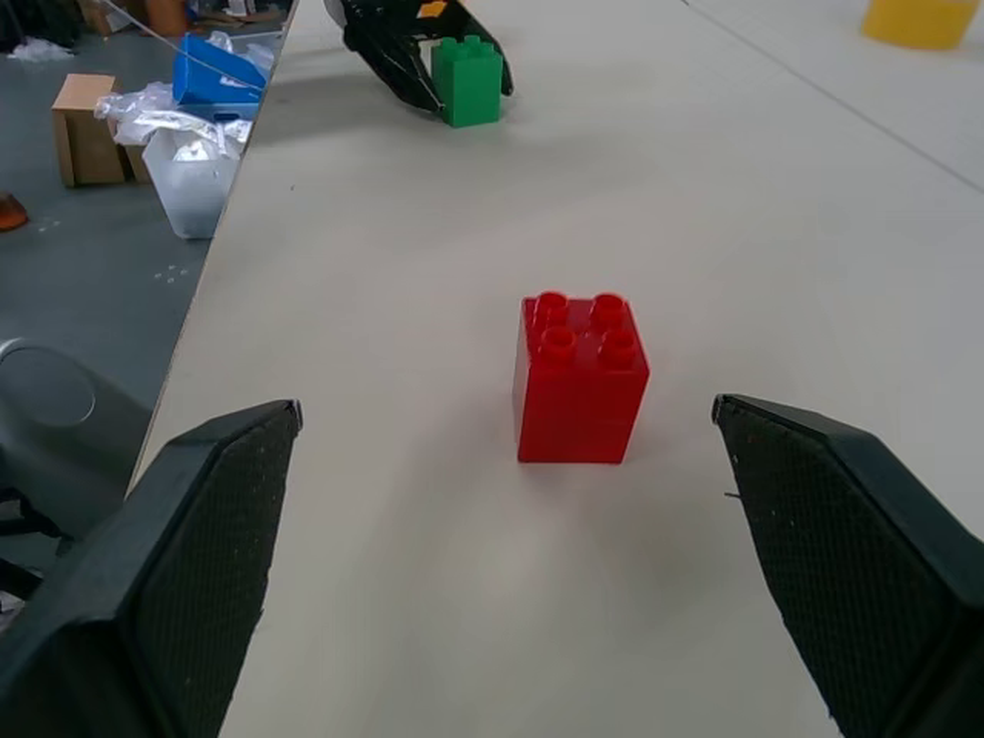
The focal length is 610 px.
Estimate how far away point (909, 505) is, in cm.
6.4
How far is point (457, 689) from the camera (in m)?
0.129
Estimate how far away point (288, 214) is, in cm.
27.5
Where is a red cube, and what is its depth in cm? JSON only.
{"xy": [578, 377], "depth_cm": 15.3}
